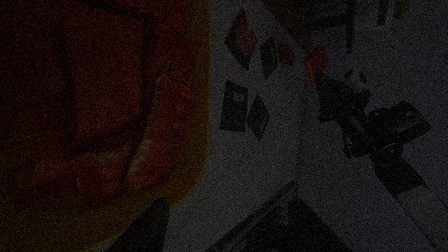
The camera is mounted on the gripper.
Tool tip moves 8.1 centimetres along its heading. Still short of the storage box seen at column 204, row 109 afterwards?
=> Yes
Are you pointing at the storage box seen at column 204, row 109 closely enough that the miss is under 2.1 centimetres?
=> No
